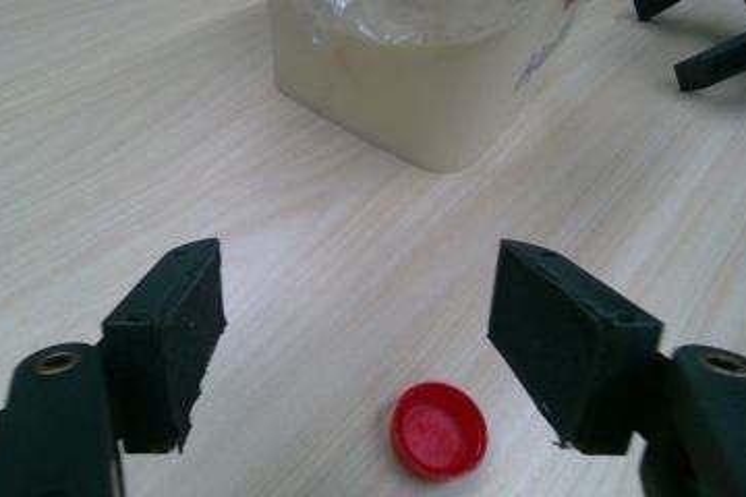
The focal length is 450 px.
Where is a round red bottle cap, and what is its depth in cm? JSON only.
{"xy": [438, 423], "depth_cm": 16.6}
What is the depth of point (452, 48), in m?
0.186
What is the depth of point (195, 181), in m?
0.234
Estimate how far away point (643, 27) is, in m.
0.364
